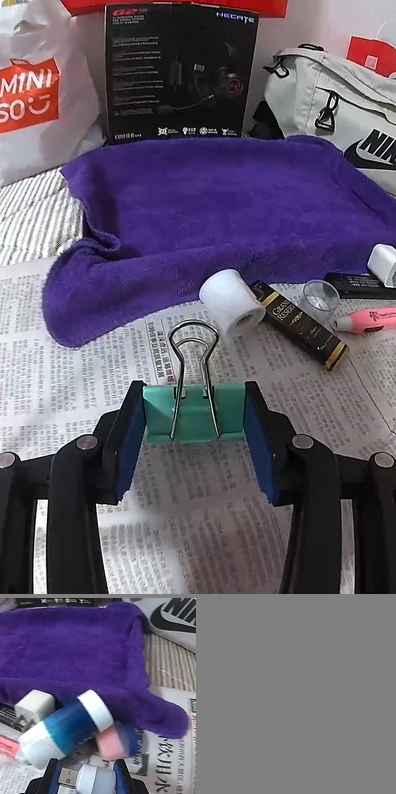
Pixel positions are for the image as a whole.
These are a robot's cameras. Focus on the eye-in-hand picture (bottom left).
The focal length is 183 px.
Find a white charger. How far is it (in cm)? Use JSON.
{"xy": [34, 708], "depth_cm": 15.7}
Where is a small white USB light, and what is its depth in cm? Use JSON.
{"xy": [93, 783], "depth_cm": 10.1}
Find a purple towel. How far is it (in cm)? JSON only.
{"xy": [51, 655], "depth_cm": 25.5}
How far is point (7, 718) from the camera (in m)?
0.183
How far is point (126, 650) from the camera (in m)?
0.249
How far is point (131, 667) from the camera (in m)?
0.195
